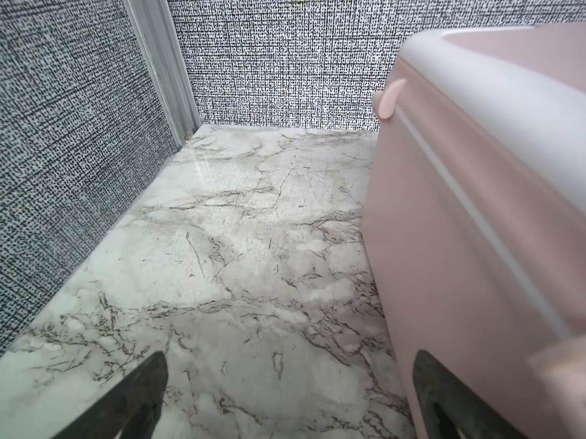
Determine whether pixel (338,418) is located at a distance greater than 300 millimetres from the camera.
Nope

Determine whether pixel (106,315) is located at a distance greater than 80 millimetres from the camera.
Yep

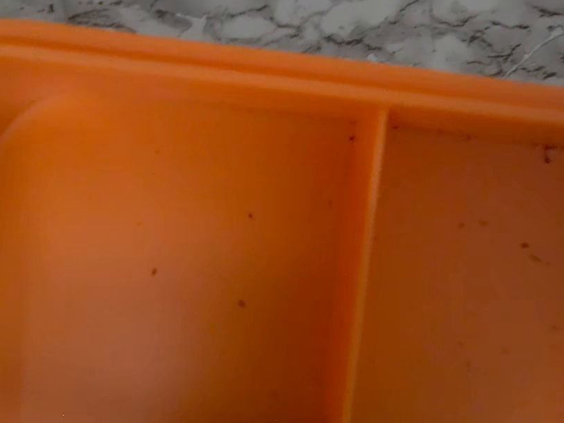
Determine whether pixel (67,132) is located at a distance greater than 150 millimetres from the camera.
Nope

Determine whether pixel (149,243) is located at a distance greater than 40 millimetres from the camera.
Yep

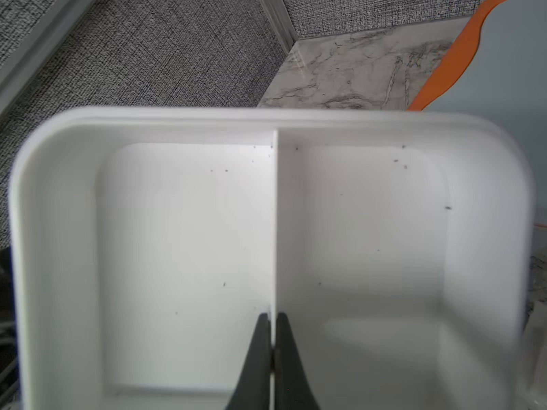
Determine whether pixel (163,183) is located at a distance greater than 160 millimetres from the camera.
Nope

Determine whether pixel (86,187) is located at a distance greater than 130 millimetres from the camera.
Nope

